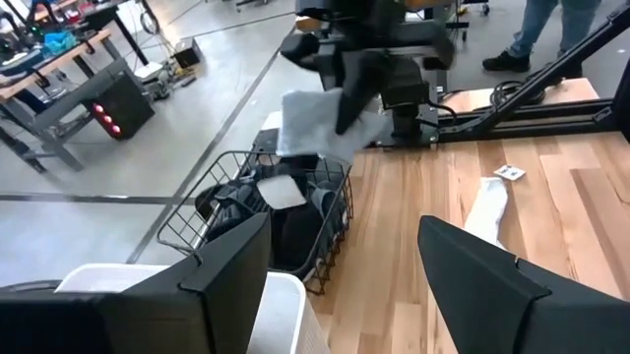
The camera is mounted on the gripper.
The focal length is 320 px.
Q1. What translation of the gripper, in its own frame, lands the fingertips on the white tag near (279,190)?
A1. left: 7.1 cm, then down: 13.1 cm, then forward: 36.9 cm

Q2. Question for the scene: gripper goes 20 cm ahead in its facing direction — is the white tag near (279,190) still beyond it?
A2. yes

